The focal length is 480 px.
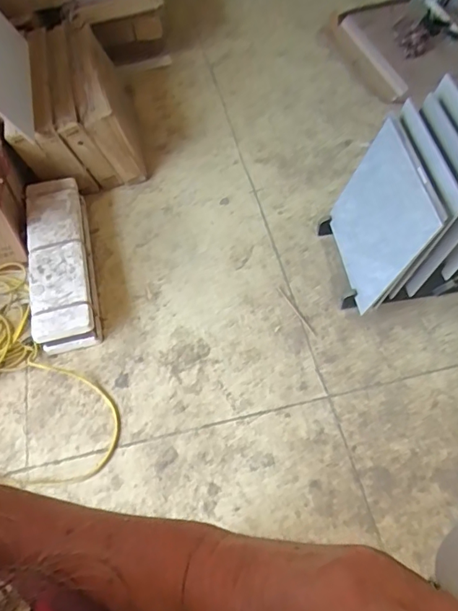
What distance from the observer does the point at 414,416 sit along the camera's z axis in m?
1.315

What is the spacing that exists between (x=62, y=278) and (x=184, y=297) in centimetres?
37.9

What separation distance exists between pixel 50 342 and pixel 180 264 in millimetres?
475

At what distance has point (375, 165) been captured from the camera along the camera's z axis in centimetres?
129.5

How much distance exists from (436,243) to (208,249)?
2.377 ft

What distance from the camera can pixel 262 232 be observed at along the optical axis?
5.300 feet

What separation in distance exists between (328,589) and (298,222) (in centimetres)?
151.2

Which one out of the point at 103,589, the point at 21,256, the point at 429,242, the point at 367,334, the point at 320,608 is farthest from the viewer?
the point at 21,256

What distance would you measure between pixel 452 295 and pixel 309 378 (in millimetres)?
519

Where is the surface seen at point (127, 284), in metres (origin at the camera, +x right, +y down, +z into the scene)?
(-0.337, -0.069, 1.605)

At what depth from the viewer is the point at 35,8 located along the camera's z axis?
1.668 meters

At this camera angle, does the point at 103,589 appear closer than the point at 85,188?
Yes

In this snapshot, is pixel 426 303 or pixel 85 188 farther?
pixel 85 188

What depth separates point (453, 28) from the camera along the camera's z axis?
1952 millimetres

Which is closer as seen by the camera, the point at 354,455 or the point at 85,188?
the point at 354,455

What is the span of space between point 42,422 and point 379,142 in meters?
1.224

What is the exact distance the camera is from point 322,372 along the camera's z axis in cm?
138.4

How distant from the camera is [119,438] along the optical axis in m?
1.346

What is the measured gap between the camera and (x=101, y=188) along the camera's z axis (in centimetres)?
178.3

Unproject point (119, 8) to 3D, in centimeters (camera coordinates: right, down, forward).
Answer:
(-35.9, -97.5, 158.5)

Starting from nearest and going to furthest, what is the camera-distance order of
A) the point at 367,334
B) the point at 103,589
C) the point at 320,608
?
the point at 320,608 → the point at 103,589 → the point at 367,334

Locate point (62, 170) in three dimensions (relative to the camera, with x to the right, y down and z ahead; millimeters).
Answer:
(-579, -469, 1680)

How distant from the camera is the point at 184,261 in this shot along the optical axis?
1.609 metres
